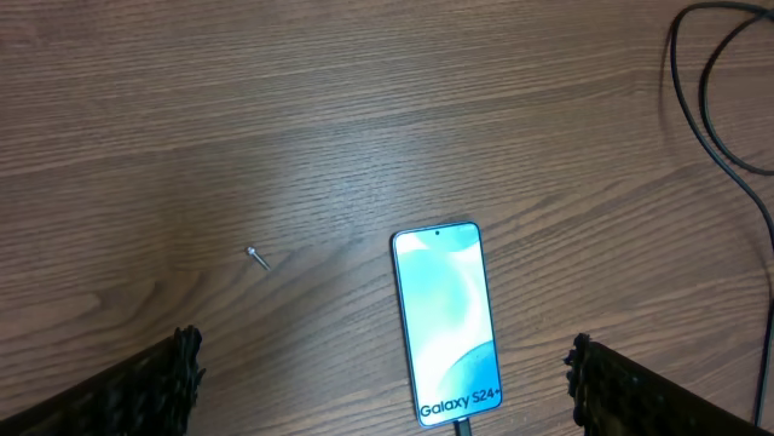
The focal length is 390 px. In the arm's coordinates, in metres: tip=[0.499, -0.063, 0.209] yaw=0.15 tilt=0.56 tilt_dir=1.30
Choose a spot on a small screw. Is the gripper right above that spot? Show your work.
Small screw: pixel (254, 254)
Where the gripper would land: (317, 276)
Gap right in the picture ≈ -0.046 m
Gap up in the picture ≈ 0.016 m
Picture right, in the arm's axes = (cos(yaw), sin(yaw)) = (cos(0.15), sin(0.15)) = (0.989, 0.149)
Picture up, in the arm's axes = (-sin(yaw), cos(yaw)) = (-0.149, 0.989)
Move = gap right * picture right + gap up * picture up = -0.046 * (0.989, 0.149) + 0.016 * (-0.149, 0.989) = (-0.048, 0.009) m
Goal = tip + move = (0.499, -0.063) + (-0.048, 0.009) = (0.451, -0.054) m
Length of the move = sqrt((-0.048)^2 + 0.009^2) = 0.049 m
Lined up (within 0.02 m)? 0.049 >= 0.02, so no
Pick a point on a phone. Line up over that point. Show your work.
Phone: pixel (437, 252)
Where the gripper would land: (317, 276)
Gap right in the picture ≈ 0.093 m
Gap up in the picture ≈ 0.019 m
Picture right, in the arm's axes = (cos(yaw), sin(yaw)) = (cos(0.15), sin(0.15)) = (0.989, 0.149)
Picture up, in the arm's axes = (-sin(yaw), cos(yaw)) = (-0.149, 0.989)
Move = gap right * picture right + gap up * picture up = 0.093 * (0.989, 0.149) + 0.019 * (-0.149, 0.989) = (0.089, 0.033) m
Goal = tip + move = (0.499, -0.063) + (0.089, 0.033) = (0.588, -0.030) m
Length of the move = sqrt(0.089^2 + 0.033^2) = 0.095 m
Lined up before the move (within 0.02 m)? 0.095 >= 0.02, so no
